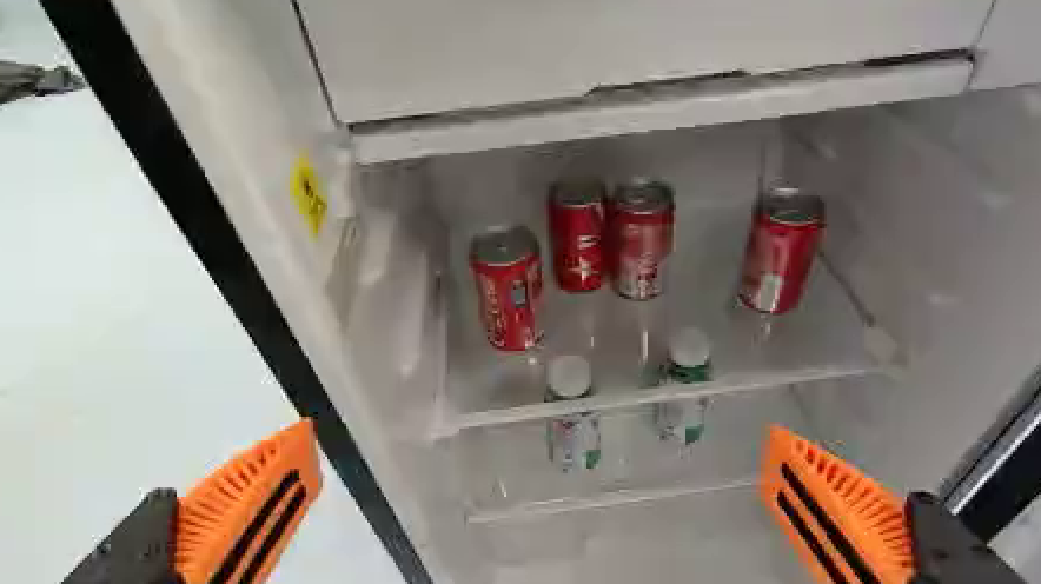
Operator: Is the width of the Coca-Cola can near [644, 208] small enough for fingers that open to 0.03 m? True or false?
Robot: false
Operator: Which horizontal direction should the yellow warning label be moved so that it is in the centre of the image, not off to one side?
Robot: right
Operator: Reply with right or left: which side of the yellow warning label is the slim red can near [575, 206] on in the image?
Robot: right
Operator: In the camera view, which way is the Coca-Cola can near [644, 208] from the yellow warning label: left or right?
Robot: right
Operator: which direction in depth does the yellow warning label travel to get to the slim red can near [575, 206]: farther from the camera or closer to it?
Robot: farther
